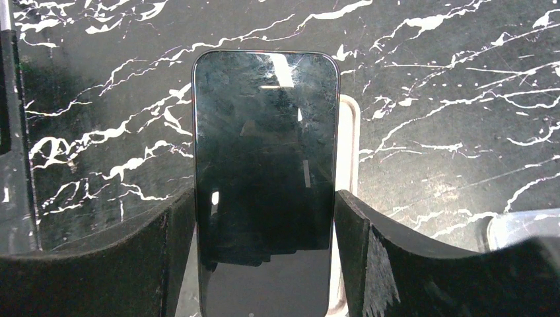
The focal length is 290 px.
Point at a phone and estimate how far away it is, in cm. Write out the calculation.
Location: (267, 92)
Endpoints: (195, 183), (333, 183)
Span in pixels = 333 - 195 = 138 px
Physical span ~ 6.7 cm
Distance from the camera = focal length * physical span / span in pixels = 290 * 6.7 / 138 = 14.1 cm
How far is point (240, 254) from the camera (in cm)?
14.5
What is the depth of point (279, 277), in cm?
14.9
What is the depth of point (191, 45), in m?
0.243
